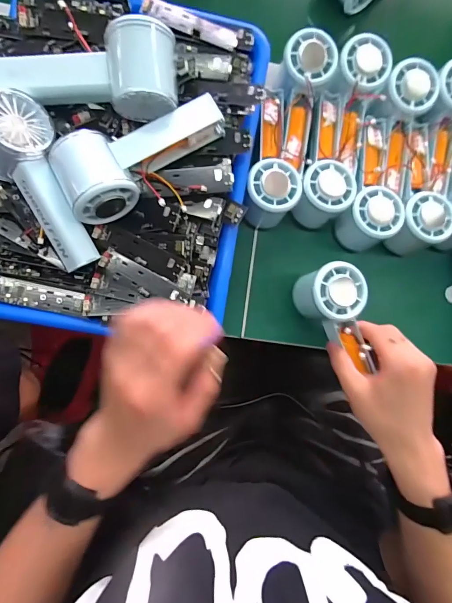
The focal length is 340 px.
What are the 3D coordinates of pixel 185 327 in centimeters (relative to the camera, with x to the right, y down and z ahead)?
(-2.9, 1.9, 24.6)

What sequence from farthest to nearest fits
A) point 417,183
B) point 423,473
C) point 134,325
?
point 417,183 → point 423,473 → point 134,325

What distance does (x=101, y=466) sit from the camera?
277mm

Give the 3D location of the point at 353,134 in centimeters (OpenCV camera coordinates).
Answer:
(14.1, -18.5, 38.0)

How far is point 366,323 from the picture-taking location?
13.68 inches

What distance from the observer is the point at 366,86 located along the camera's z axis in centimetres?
37.3

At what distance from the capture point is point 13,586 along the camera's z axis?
0.282 metres

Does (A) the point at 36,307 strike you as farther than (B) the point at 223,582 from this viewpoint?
Yes

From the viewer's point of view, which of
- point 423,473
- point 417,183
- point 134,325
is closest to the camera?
point 134,325

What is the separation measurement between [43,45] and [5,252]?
7.58 inches

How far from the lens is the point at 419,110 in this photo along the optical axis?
0.380 meters

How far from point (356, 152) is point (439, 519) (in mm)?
378

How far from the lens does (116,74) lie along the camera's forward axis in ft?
0.918

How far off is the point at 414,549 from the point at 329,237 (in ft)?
1.108

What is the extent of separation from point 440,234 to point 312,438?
0.908ft

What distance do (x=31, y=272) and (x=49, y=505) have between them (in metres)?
0.209

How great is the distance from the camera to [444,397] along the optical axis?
980mm

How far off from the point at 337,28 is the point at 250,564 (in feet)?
2.061

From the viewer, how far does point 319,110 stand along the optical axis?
395 millimetres

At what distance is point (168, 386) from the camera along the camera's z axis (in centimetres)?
24.2

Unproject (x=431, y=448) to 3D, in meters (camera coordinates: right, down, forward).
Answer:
(0.191, 0.136, 0.318)

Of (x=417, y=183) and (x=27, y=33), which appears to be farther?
(x=417, y=183)

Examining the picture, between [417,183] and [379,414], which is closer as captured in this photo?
[379,414]
